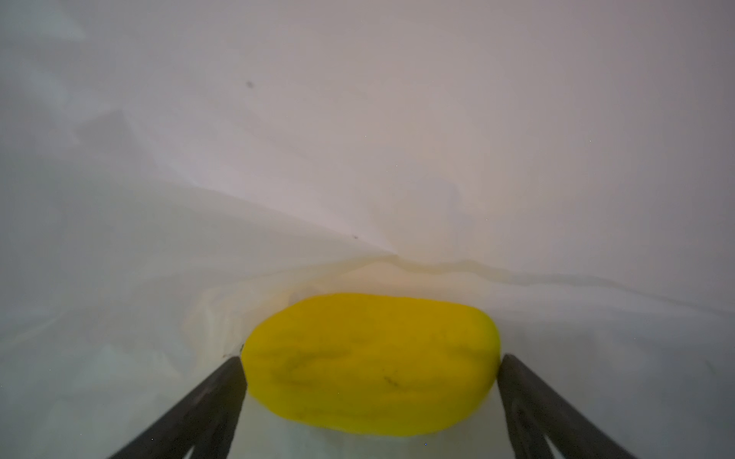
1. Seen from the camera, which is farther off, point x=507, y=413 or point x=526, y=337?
Point x=526, y=337.
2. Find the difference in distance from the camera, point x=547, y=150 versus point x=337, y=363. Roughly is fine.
Approx. 76mm.
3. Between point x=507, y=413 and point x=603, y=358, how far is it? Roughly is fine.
Approx. 64mm.
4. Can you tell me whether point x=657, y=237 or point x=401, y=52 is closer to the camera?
Point x=657, y=237.
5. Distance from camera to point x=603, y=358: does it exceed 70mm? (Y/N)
Y.
